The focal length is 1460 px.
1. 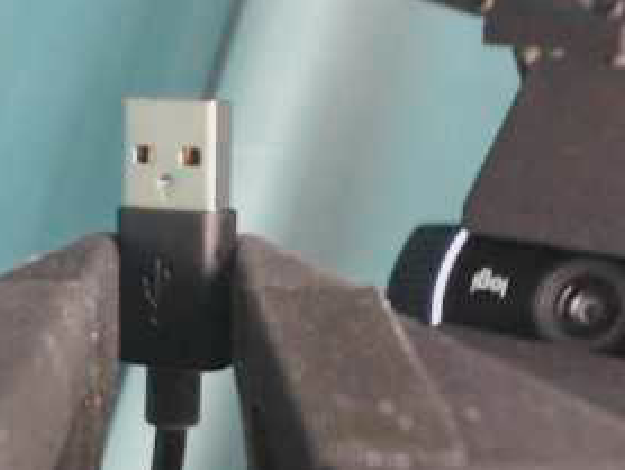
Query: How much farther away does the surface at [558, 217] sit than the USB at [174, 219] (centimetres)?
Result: 10.0 centimeters.
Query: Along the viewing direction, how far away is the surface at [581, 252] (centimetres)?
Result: 25.4 centimeters.
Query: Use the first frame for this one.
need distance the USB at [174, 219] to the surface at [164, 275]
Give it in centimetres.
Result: 0.6 centimeters.
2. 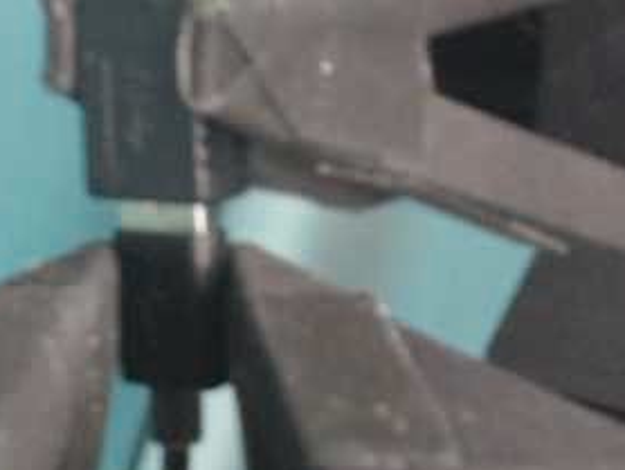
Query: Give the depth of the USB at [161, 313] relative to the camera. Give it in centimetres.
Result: 15.7 centimeters.
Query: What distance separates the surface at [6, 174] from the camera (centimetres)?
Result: 39.3 centimeters.
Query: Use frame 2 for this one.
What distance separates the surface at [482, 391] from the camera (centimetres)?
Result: 9.8 centimeters.
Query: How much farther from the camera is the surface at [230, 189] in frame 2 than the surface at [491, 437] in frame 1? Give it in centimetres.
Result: 6.7 centimeters.
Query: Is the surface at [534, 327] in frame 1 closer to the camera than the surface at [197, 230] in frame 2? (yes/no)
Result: No.
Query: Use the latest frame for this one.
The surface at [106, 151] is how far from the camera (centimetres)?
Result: 15.4 centimeters.
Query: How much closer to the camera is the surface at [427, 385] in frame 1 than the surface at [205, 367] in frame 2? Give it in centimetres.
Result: 5.9 centimeters.
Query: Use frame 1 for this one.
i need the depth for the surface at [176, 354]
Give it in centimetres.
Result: 15.8 centimeters.
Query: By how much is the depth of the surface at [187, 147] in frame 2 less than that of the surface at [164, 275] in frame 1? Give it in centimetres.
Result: 2.3 centimeters.
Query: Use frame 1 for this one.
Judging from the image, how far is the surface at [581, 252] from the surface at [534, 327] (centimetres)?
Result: 1.5 centimeters.
